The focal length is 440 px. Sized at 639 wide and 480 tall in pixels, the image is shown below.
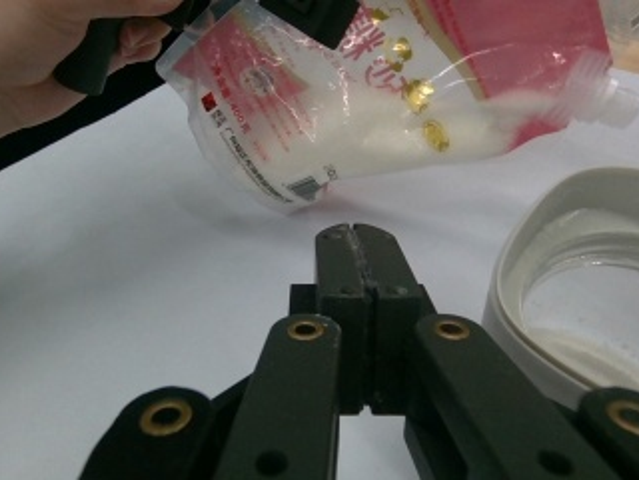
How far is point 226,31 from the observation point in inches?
8.61

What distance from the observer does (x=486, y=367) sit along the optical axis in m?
0.063

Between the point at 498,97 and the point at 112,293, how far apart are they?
0.827ft

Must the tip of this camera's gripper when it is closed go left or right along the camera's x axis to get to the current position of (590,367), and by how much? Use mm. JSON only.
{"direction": "right", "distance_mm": 111}

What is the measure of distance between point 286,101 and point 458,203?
12.3 centimetres

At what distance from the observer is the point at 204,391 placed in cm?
22.0

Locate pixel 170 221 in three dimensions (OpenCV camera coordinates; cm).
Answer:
(-10.8, -1.4, 31.4)

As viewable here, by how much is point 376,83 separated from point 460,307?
0.398 ft

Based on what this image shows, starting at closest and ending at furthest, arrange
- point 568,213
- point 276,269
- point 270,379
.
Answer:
point 270,379 < point 568,213 < point 276,269

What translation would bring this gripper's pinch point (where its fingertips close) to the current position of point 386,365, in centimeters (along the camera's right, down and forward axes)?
(0.4, 1.7, -3.2)

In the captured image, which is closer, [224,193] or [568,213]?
[568,213]

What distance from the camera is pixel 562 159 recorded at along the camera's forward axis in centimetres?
27.9

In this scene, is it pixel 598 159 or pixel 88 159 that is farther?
pixel 88 159

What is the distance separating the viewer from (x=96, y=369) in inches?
9.50

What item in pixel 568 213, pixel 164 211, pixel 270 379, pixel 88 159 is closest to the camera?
pixel 270 379

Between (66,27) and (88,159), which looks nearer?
(66,27)

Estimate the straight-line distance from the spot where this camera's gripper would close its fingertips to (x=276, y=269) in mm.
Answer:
156

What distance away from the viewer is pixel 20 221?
348 millimetres

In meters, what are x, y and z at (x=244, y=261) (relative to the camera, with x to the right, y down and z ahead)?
(-0.047, 0.013, 0.274)

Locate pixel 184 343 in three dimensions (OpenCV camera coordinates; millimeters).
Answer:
(-75, 57, 241)

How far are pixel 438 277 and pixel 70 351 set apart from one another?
0.710 ft

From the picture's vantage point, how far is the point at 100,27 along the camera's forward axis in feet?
0.654

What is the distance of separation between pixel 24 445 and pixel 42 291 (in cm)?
10.6

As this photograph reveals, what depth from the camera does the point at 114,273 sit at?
0.946ft

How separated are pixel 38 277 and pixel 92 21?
188 millimetres

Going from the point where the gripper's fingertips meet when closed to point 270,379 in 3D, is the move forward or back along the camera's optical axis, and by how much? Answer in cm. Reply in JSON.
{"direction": "back", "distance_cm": 5.2}

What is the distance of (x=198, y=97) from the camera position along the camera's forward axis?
234 mm
